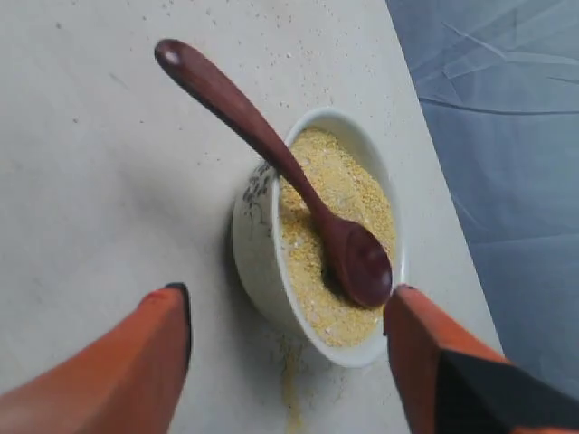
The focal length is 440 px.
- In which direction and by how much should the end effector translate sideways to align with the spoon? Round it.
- Right by 3 centimetres
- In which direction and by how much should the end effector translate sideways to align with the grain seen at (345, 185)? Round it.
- Right by 3 centimetres
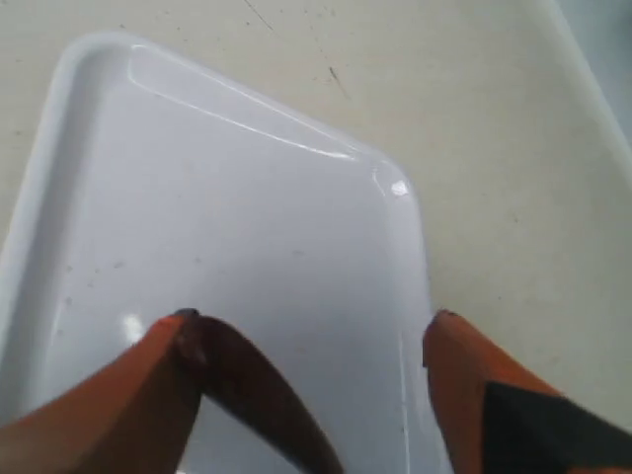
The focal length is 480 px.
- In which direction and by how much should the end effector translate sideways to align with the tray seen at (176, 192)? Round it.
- Left by 6 centimetres
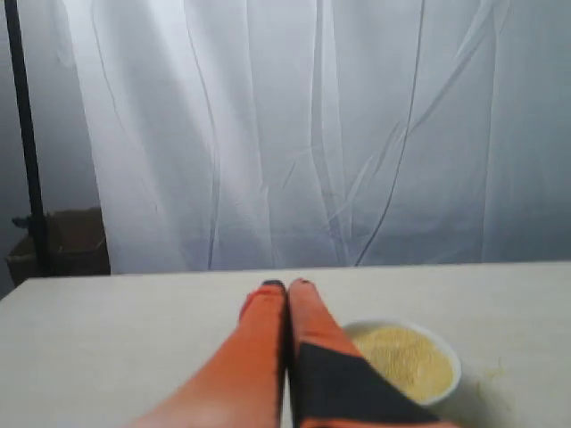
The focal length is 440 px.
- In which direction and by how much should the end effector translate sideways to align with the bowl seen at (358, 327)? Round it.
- Right by 8 centimetres
